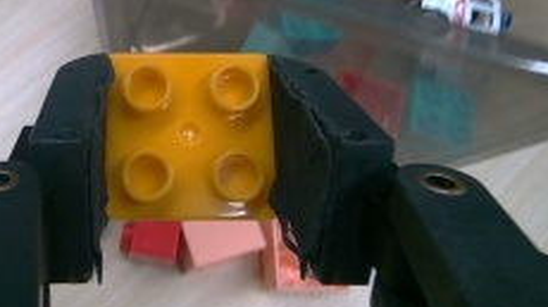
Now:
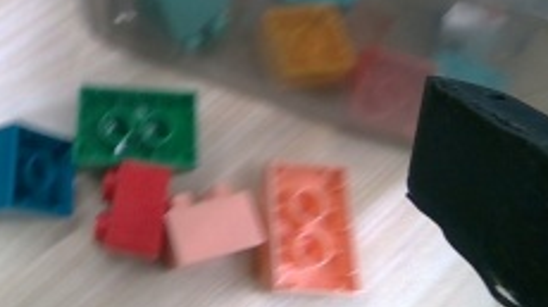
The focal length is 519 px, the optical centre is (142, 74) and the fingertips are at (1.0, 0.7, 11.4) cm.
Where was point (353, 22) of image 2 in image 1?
[339, 53]
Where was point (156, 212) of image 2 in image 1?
[173, 223]
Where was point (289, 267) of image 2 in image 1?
[290, 269]
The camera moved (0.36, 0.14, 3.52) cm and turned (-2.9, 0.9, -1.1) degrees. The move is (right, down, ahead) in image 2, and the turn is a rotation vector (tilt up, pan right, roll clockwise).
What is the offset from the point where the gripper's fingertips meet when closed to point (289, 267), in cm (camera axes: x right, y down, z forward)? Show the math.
Same point in image 1: (290, 269)
Lens distortion: small
Without the rotation = (290, 269) rotated by (2.9, -0.9, 1.1) degrees = (275, 241)
Shift in y = 241 − 267 = -26 px
Pixels from centre = 241 − 74 = 167 px
Depth = (focal length × move down − pixels from centre × move ahead) / shift = (519 × 0.14 − 167 × 3.52) / (-26) = (72.66 − 587.84) / (-26) = -515.18 / (-26) = 19.8 cm
Right of the camera = (x − centre x) × depth / focal length = (289 − 142) × 19.8 / 519 = 5.6 cm
Down from the camera = (y − centre y) × depth / focal length = (267 − 74) × 19.8 / 519 = 7.4 cm
From the fingertips = (right, down, depth) − fingertips = (5.6, 7.4, 19.8) − (1.0, 0.7, 11.4) = (4.6, 6.7, 8.4) cm
Is that point where the fingertips would close? no
